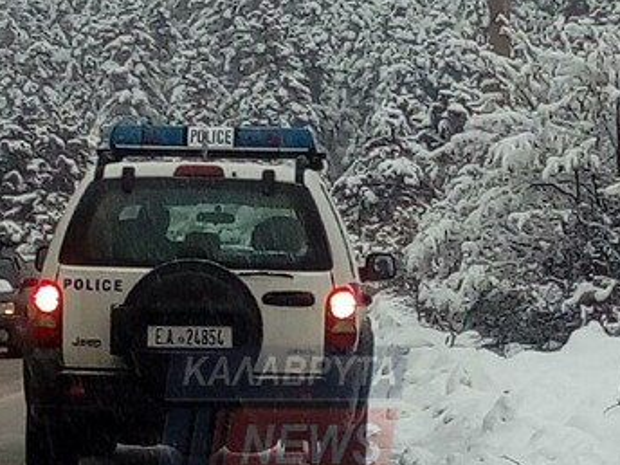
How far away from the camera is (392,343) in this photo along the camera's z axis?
1712 centimetres

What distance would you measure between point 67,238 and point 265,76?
198 ft

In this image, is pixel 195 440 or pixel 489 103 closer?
pixel 195 440

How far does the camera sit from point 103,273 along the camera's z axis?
8.58 metres

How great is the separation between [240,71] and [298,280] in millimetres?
62858

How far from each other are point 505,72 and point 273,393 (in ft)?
26.7

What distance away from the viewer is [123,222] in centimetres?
887

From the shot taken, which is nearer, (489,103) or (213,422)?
(213,422)

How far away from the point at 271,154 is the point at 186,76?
61.8 meters

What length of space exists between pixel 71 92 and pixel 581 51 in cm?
6497

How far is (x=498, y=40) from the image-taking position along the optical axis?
2293 cm

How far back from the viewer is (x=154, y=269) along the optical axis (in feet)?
27.8

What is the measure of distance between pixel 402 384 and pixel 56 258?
19.2 ft

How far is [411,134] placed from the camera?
174ft

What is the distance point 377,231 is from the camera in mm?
29029

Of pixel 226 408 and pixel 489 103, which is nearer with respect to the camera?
pixel 226 408

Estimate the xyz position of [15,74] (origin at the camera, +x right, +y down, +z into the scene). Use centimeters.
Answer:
(-1487, -797, 7947)

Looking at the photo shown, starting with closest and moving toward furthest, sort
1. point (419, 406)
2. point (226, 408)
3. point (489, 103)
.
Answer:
point (226, 408) < point (419, 406) < point (489, 103)

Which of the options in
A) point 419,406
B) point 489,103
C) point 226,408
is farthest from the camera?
point 489,103

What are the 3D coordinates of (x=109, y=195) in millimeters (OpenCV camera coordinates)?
(-1138, -210, 8921)

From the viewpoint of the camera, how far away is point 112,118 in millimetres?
72818

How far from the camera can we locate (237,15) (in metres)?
72.6

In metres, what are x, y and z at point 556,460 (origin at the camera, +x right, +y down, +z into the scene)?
(1.22, 1.13, 7.90)
